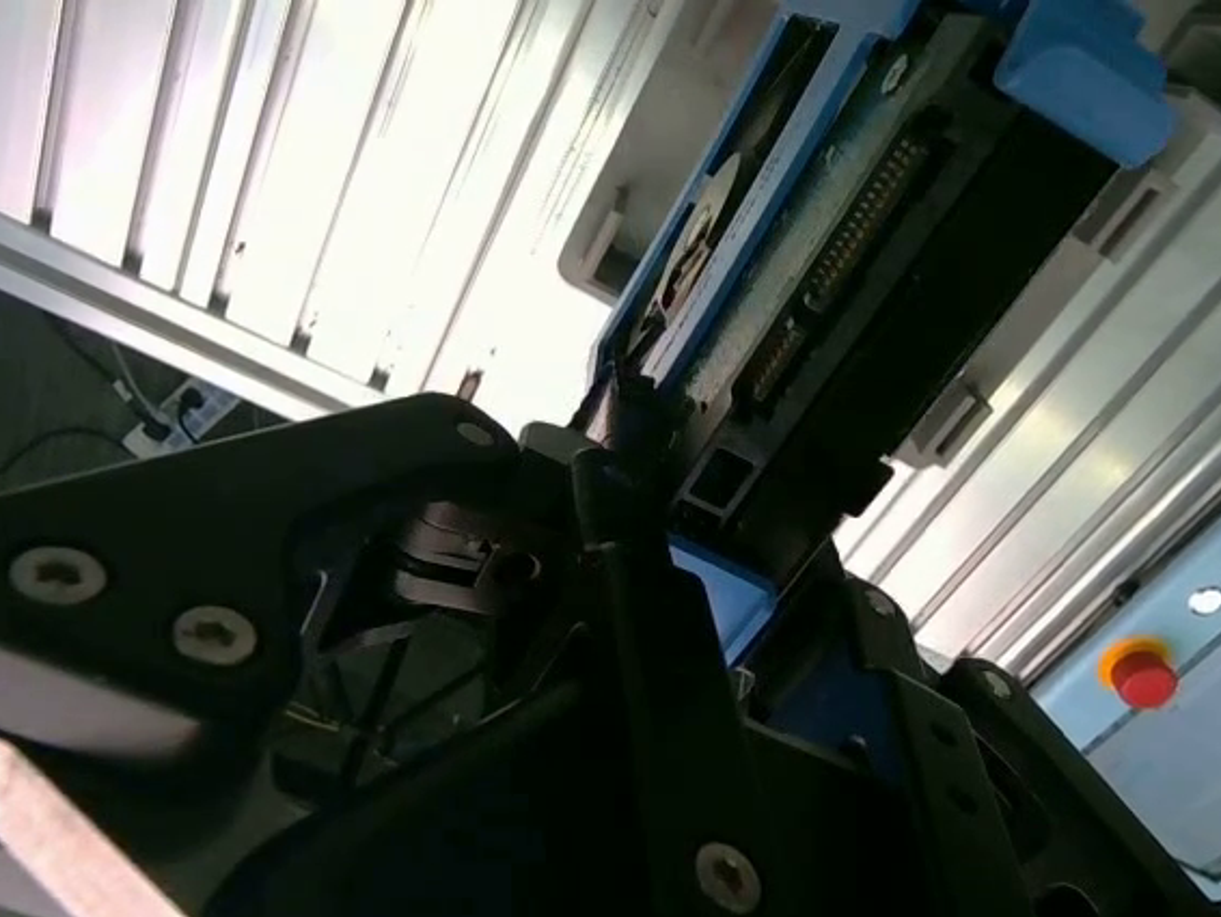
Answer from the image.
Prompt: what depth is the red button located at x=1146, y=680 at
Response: 17.2 inches

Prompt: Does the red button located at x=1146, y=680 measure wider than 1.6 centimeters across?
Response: yep

